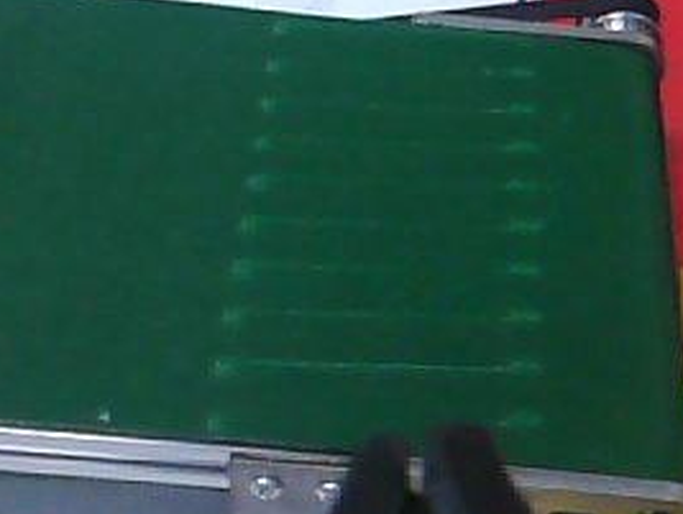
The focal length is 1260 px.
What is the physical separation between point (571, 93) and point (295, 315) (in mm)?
113

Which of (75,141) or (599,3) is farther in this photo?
(599,3)

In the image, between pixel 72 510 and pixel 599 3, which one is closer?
pixel 72 510

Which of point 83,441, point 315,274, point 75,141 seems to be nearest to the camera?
point 83,441

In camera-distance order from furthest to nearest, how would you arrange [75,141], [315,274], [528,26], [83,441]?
[528,26] > [75,141] > [315,274] > [83,441]

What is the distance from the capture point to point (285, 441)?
0.977 ft

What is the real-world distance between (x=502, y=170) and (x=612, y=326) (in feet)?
0.187

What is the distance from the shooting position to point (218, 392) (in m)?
0.305

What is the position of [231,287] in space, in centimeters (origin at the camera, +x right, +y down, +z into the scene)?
(-2.8, 0.8, 32.2)

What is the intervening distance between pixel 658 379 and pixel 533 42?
12.0 centimetres

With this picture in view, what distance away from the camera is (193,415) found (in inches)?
11.84

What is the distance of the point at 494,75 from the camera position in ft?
1.216

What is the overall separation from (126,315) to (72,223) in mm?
33

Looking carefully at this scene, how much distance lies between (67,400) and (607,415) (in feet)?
0.420

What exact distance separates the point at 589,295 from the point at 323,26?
11.9 cm

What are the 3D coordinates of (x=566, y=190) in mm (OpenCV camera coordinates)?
(63, -18, 346)

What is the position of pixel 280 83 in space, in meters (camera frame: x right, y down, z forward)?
(-0.018, -0.051, 0.366)

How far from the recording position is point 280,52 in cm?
37.3

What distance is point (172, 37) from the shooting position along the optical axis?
375 mm

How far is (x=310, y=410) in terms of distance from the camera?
0.302m

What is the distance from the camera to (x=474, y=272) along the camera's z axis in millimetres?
329

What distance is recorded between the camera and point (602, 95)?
0.367 m

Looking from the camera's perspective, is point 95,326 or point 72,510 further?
point 72,510
